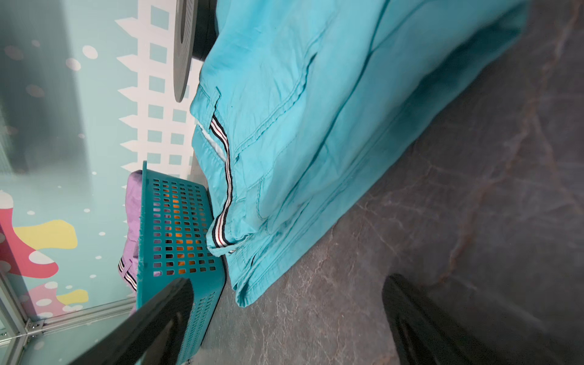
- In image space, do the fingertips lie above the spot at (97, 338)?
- Yes.
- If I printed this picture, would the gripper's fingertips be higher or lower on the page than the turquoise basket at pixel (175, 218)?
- In the picture, the gripper's fingertips appear lower than the turquoise basket at pixel (175, 218).
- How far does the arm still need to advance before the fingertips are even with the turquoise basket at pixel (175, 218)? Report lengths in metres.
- Estimated 0.192 m.
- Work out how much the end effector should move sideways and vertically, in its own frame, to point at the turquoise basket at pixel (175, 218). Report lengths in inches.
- To line the gripper up with the turquoise basket at pixel (175, 218) in its own frame, it should move 6.9 in to the left and 4.0 in down.
